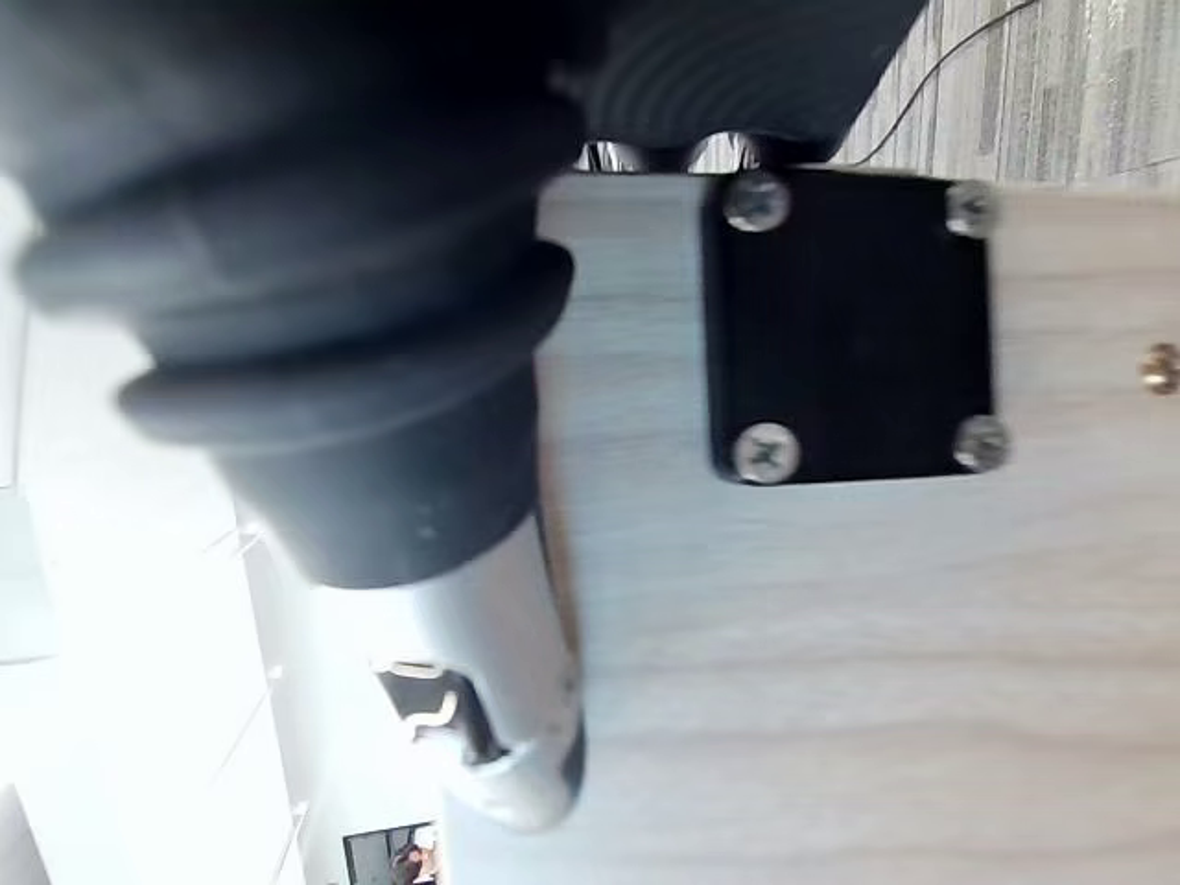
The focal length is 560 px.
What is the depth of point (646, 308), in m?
0.076
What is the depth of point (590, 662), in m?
0.078
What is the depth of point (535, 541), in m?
0.064
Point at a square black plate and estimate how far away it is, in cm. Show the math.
Location: (849, 323)
Opposite edges: (843, 170), (860, 480)
Apparent size = √((860 − 843)² + (480 − 170)²) = 310 px
Real size ≈ 4.3 cm
Depth = focal length × real size / apparent size = 560 × 4.3 / 310 = 7.8 cm
